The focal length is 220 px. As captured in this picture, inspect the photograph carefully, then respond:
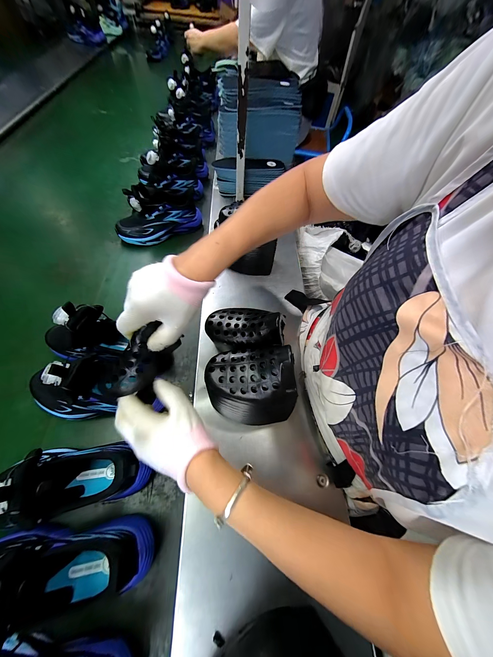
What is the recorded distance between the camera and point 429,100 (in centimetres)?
17.5

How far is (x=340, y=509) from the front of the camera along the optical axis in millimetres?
355

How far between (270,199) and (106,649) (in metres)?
0.557

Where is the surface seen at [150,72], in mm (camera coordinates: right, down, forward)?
(-622, -1657, 1408)

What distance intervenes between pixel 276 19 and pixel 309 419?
4.522 feet

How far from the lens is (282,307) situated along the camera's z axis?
0.488m

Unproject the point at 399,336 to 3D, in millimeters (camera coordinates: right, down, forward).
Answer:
(128, 7, 182)

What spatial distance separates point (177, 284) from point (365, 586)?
0.309 meters

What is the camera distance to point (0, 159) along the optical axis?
75.1cm

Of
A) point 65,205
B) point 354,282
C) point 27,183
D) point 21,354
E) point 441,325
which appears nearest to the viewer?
point 441,325

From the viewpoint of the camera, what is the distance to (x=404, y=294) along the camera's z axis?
175 millimetres

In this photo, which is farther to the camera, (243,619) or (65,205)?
(65,205)

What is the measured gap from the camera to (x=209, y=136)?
85.5 cm

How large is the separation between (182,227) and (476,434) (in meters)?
0.653

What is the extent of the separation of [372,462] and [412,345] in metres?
0.118

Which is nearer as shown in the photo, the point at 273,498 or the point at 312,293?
the point at 273,498

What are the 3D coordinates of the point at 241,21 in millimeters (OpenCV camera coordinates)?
(-9, -569, 403)

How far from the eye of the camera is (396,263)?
0.182 meters

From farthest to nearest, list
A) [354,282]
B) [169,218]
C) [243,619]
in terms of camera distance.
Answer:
1. [169,218]
2. [243,619]
3. [354,282]

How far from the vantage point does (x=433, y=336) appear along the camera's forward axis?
0.156 meters

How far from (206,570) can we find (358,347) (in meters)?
0.351

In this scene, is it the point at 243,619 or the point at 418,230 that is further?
the point at 243,619

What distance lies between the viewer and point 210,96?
1014mm
